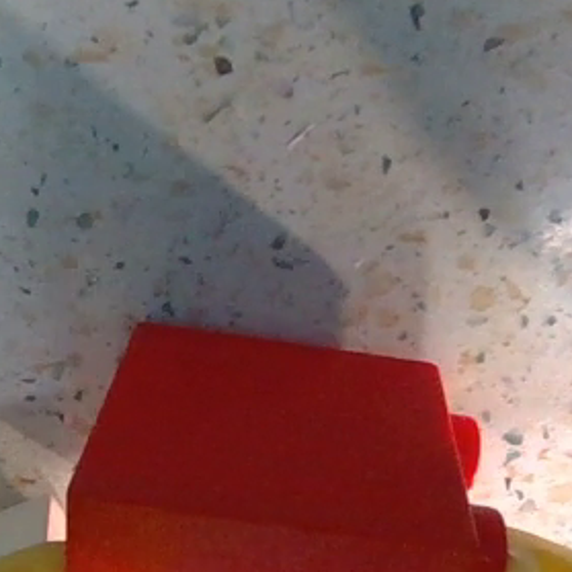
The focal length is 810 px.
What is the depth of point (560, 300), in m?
0.10
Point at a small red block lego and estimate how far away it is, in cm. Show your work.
Location: (275, 544)
Edge pixels: (68, 507), (503, 570)
Span in the image = √((503 - 68)² + (570 - 507)²) = 440 px
True span ≈ 4.3 cm
Distance = focal length · true span / span in the image = 810 · 4.3 / 440 = 7.9 cm
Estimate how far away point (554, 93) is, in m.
0.09
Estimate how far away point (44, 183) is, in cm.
9.7
